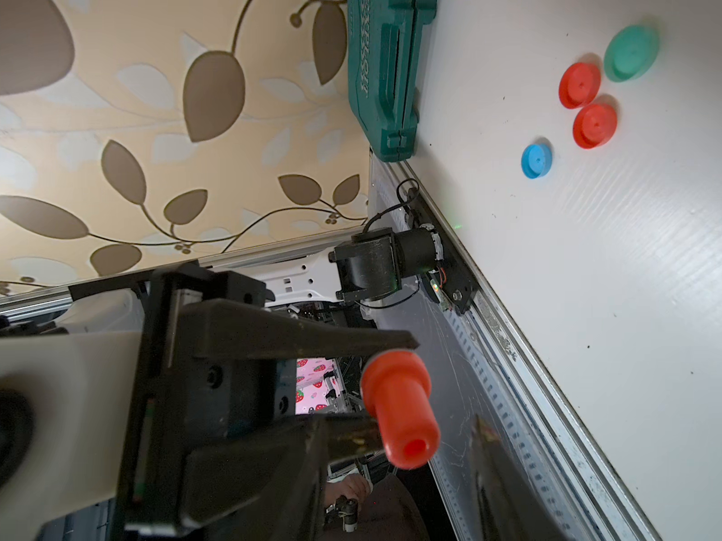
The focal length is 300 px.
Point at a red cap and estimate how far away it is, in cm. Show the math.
Position in the image: (581, 80)
Edge pixels: (559, 83), (598, 88)
Size in pixels = sqrt((598 - 559)^2 + (88 - 83)^2) = 39 px
Actual size ≈ 2.5 cm
Distance = focal length * actual size / size in pixels = 300 * 2.5 / 39 = 19.2 cm
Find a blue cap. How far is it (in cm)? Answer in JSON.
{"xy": [536, 162], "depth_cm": 24.2}
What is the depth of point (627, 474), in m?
0.236
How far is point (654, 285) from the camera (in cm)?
18.7
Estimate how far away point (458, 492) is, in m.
0.581
